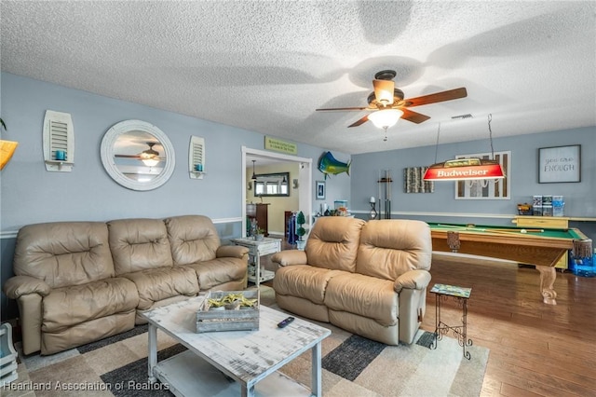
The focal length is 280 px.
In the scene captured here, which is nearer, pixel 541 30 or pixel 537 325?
pixel 541 30

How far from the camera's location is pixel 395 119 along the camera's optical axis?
2643 mm

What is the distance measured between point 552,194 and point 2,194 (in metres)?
7.70

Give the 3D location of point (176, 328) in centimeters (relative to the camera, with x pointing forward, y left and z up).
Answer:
(175, 76, -81)

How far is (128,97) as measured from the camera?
10.8 ft

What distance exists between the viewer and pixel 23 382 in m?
1.92

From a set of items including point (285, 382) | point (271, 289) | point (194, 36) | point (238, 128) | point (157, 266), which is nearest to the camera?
point (285, 382)

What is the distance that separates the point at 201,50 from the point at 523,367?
11.4 feet

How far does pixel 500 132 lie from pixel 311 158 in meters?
3.55

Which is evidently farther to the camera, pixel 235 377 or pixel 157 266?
pixel 157 266

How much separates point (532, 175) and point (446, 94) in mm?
4253

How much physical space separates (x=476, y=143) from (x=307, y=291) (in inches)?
196

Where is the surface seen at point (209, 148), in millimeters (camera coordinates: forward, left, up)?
(4324, 1361, 771)

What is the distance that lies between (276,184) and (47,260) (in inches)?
278

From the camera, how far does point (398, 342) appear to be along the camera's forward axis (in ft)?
7.84

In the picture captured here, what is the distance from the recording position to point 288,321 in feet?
6.02

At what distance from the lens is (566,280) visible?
4207mm

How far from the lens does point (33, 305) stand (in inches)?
85.0

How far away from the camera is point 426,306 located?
3.19m

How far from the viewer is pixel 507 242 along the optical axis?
3.19m

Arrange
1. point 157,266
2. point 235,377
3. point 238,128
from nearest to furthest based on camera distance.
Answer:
point 235,377 < point 157,266 < point 238,128

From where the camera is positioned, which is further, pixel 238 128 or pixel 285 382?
pixel 238 128

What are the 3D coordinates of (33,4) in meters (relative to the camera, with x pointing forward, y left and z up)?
(1.72, 1.62, 1.19)
